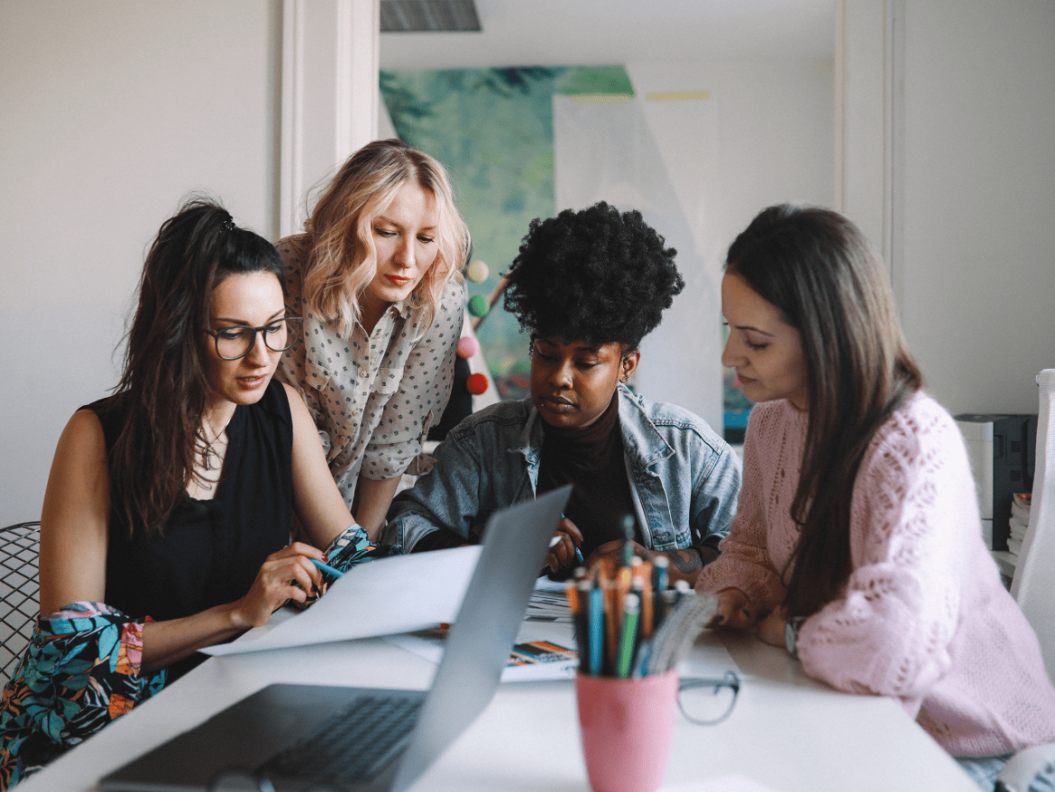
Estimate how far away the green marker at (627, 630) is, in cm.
57.4
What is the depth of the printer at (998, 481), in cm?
199.3
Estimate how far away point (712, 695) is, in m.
0.787
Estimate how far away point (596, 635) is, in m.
0.580
